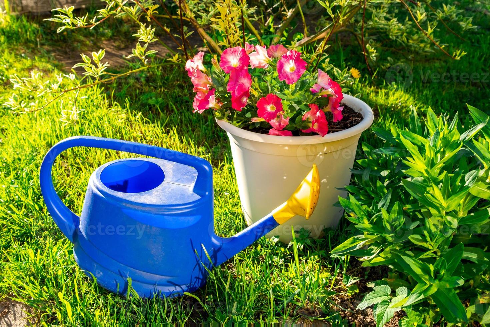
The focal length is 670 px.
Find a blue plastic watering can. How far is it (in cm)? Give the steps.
Pixel: (155, 219)
Edge pixels: (49, 211), (308, 217)
Size in pixels = √((308 − 49)² + (217 − 211)²) = 259 px
Real size ≈ 45.4 cm
Distance from the camera = focal length × real size ÷ size in pixels = 670 × 45.4 ÷ 259 = 117.4 cm
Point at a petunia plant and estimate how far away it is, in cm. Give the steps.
Pixel: (265, 90)
Edge pixels: (187, 72), (341, 107)
Size in pixels = √((341 − 187)² + (107 − 72)²) = 158 px
Real size ≈ 30.2 cm
Distance from the camera = focal length × real size ÷ size in pixels = 670 × 30.2 ÷ 158 = 128.1 cm
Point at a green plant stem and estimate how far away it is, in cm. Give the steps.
Pixel: (99, 82)
Edge pixels: (29, 111), (173, 62)
Size in pixels = √((173 − 29)² + (111 − 62)²) = 152 px
Real size ≈ 36.0 cm
Distance from the camera = focal length × real size ÷ size in pixels = 670 × 36.0 ÷ 152 = 158.7 cm
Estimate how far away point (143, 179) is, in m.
1.24
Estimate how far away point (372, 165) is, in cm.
126.5
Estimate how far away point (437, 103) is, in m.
1.95
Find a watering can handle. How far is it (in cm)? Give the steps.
Pixel: (117, 145)
Edge pixels: (40, 185), (205, 159)
Size in pixels = √((205 − 40)² + (185 − 159)²) = 167 px
Real size ≈ 28.7 cm
Distance from the camera = focal length × real size ÷ size in pixels = 670 × 28.7 ÷ 167 = 115.1 cm
